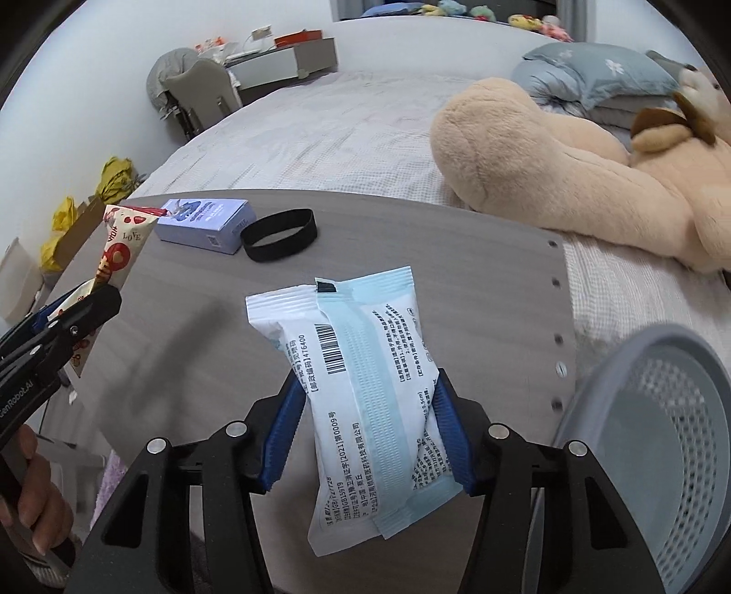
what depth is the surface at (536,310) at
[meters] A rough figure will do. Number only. 0.17
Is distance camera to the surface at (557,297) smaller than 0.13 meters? no
